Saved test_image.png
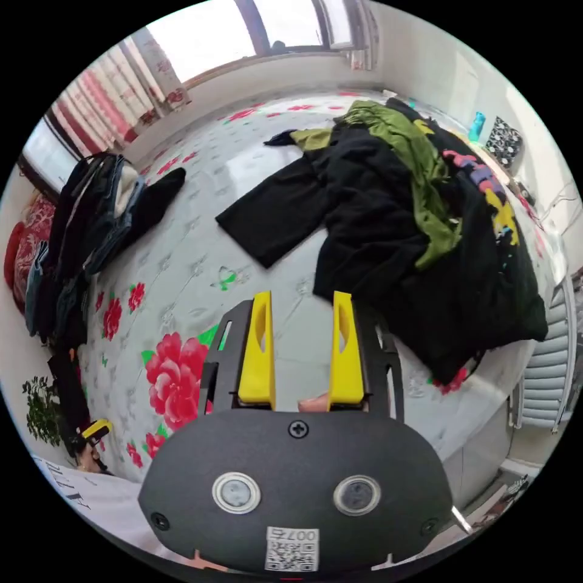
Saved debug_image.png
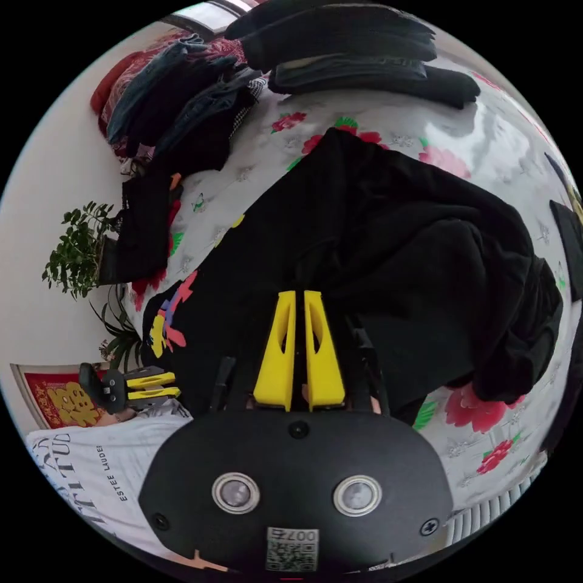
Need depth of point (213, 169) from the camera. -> I'd say 395 mm.
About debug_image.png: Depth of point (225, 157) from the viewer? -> Looks like 366 mm.
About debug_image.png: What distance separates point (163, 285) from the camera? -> It's about 446 mm away.
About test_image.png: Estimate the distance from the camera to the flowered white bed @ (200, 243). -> Estimated at 376 mm.
